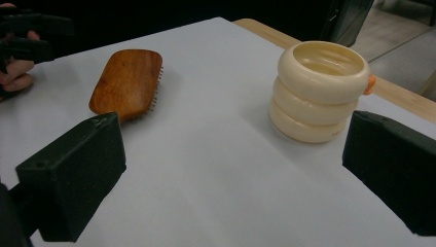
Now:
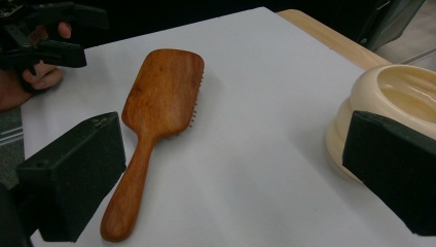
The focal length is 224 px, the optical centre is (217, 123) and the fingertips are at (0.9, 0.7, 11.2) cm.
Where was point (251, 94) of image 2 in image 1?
[206, 83]
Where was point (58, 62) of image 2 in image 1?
[27, 56]
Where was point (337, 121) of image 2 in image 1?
[274, 96]
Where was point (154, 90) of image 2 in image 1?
[118, 80]
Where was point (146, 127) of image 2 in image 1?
[110, 110]
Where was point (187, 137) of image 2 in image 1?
[150, 120]
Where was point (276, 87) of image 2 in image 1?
[228, 77]
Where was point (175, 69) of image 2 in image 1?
[135, 63]
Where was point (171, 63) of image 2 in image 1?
[132, 59]
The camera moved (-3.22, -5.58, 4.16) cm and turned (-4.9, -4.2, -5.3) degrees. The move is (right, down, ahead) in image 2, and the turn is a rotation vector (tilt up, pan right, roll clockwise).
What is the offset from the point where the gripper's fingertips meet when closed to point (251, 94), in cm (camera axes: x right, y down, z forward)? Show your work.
Match in image 1: (206, 83)
Lens distortion: small
With the camera's turn undone = (206, 83) rotated by (4.9, 4.2, 5.3) degrees = (227, 63)
Disparity in y = 63 − 94 = -31 px
Pixels from centre = 63 − 123 = -60 px
Depth = (focal length × move down − pixels from centre × move ahead) ÷ disparity = (224 × (-5.58) − (-60) × 4.16) ÷ (-31) = (-1249.92 − (-249.6)) ÷ (-31) = -1000.32 ÷ (-31) = 32.3 cm
Right of the camera = (x − centre x) × depth ÷ focal length = (251 − 217) × 32.3 ÷ 224 = 4.9 cm
Down from the camera = (y − centre y) × depth ÷ focal length = (94 − 123) × 32.3 ÷ 224 = -4.2 cm
From the fingertips = (right, down, depth) − fingertips = (4.9, -4.2, 32.3) − (0.9, 0.7, 11.2) = (4.0, -4.9, 21.1) cm
Would the fingertips close on that exact spot? no
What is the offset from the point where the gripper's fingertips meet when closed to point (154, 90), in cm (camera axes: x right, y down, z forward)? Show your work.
Match in image 1: (118, 80)
Lens distortion: small
With the camera's turn undone = (118, 80) rotated by (4.9, 4.2, 5.3) degrees = (140, 53)
Disparity in y = 53 − 90 = -37 px
Pixels from centre = 53 − 123 = -70 px
Depth = (focal length × move down − pixels from centre × move ahead) ÷ disparity = (224 × (-5.58) − (-70) × 4.16) ÷ (-37) = (-1249.92 − (-291.2)) ÷ (-37) = -958.72 ÷ (-37) = 25.9 cm
Right of the camera = (x − centre x) × depth ÷ focal length = (154 − 217) × 25.9 ÷ 224 = -7.3 cm
Down from the camera = (y − centre y) × depth ÷ focal length = (90 − 123) × 25.9 ÷ 224 = -3.8 cm
From the fingertips = (right, down, depth) − fingertips = (-7.3, -3.8, 25.9) − (0.9, 0.7, 11.2) = (-8.2, -4.5, 14.7) cm
Would the fingertips close on that exact spot? no
